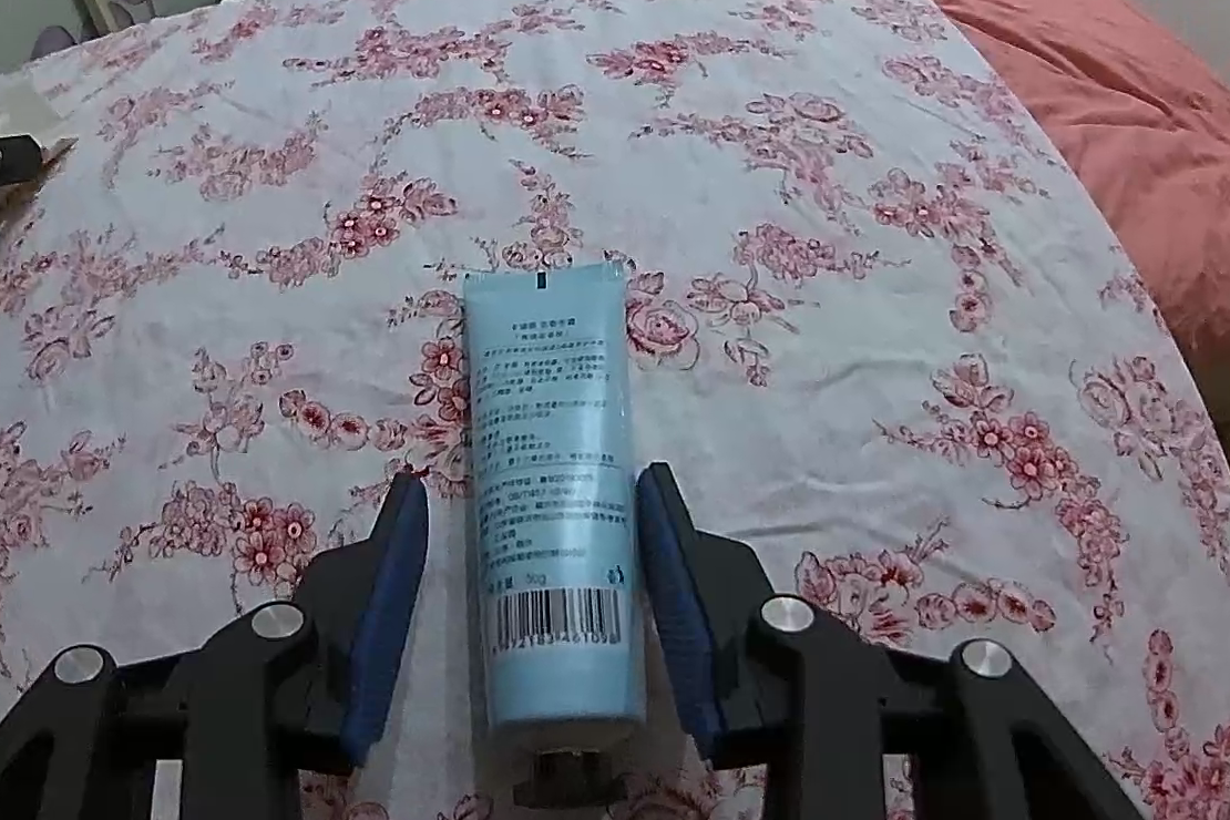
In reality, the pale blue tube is 27 mm wide.
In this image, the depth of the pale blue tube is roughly 100 mm.
